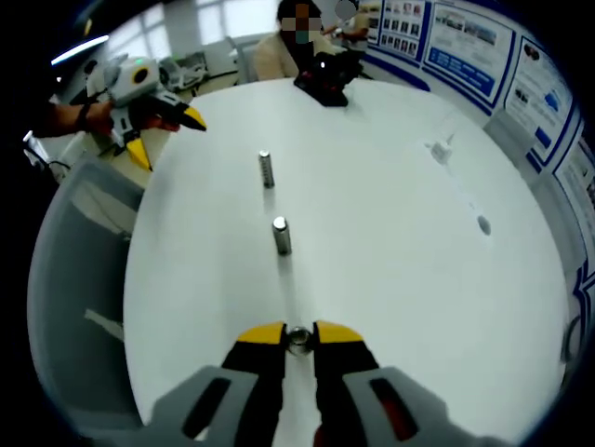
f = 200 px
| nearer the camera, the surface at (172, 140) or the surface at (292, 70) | The surface at (172, 140). |
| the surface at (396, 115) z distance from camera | 16.0 inches. |
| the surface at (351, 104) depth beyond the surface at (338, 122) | 2.2 inches. |
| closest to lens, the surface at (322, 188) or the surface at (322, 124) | The surface at (322, 188). |
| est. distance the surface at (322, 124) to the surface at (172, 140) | 13.7 inches. |
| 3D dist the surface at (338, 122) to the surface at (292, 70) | 22.9 inches. |
